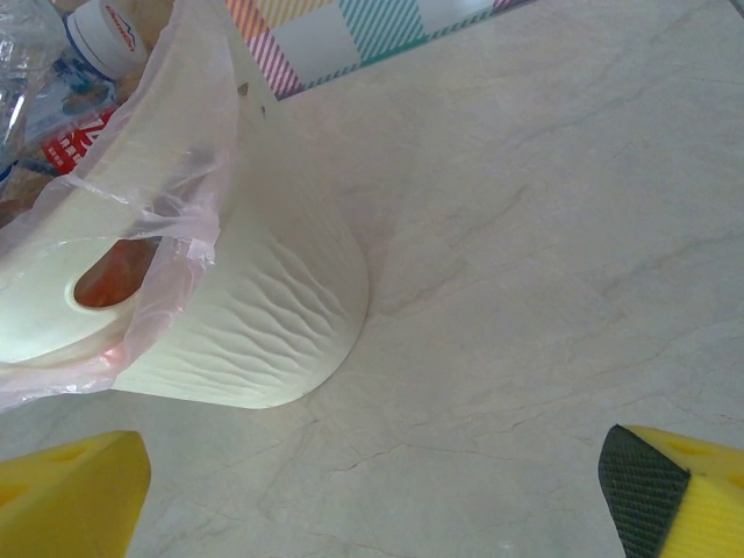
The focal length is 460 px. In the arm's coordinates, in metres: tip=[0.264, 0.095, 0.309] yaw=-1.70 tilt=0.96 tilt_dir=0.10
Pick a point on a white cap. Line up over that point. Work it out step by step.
White cap: pixel (105, 35)
Going straight down, the gripper lands at: (493, 493)
Offset right in the image ≈ -0.137 m
Offset up in the image ≈ 0.198 m
Image right, in the arm's axes = (cos(yaw), sin(yaw)) = (cos(-1.70), sin(-1.70)) = (-0.129, -0.992)
Image up, in the arm's axes = (-sin(yaw), cos(yaw)) = (0.992, -0.129)
Move = offset right * image right + offset up * image up = -0.137 * (-0.129, -0.992) + 0.198 * (0.992, -0.129) = (0.214, 0.110) m
New position = tip + move = (0.264, 0.095) + (0.214, 0.110) = (0.478, 0.205) m
Distance to move = sqrt(0.214^2 + 0.110^2) = 0.241 m
Lined up before the move (within 0.02 m)? 0.241 >= 0.02, so no
